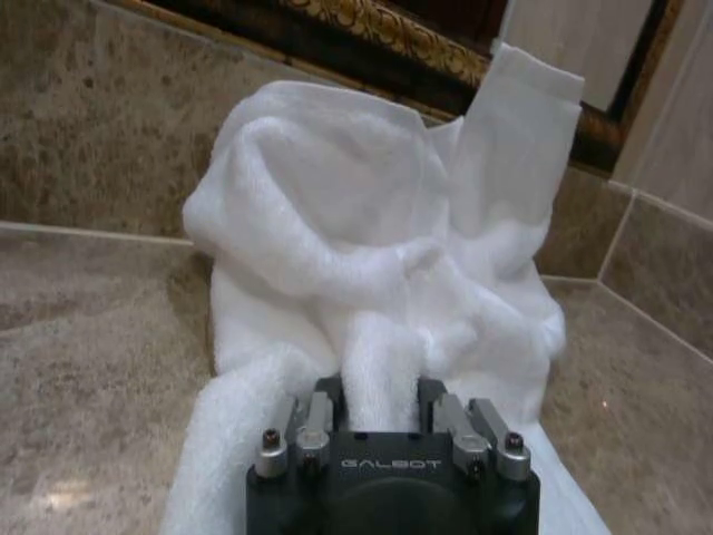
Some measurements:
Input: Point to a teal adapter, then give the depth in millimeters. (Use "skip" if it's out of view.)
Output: skip
